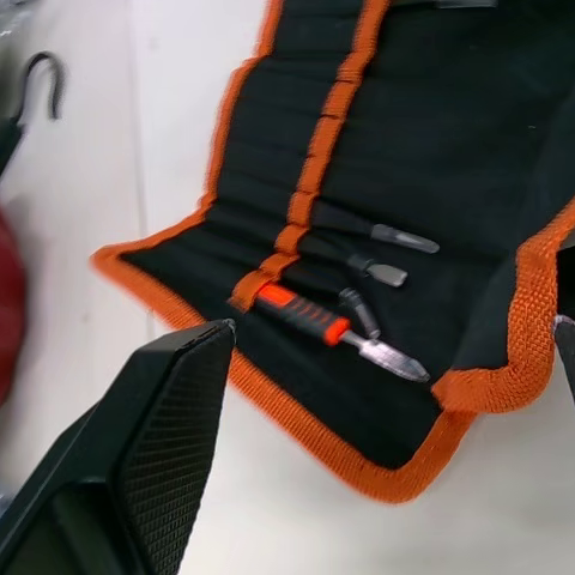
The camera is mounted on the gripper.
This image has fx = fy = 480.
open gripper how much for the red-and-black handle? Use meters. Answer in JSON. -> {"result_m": 0.011}
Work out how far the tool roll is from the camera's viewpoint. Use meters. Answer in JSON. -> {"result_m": 0.192}
